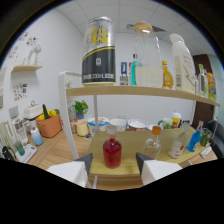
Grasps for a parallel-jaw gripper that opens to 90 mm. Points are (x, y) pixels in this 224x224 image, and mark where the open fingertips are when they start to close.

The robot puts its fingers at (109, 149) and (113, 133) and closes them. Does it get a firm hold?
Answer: Yes

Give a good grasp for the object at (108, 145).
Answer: [[95, 139], [128, 143]]

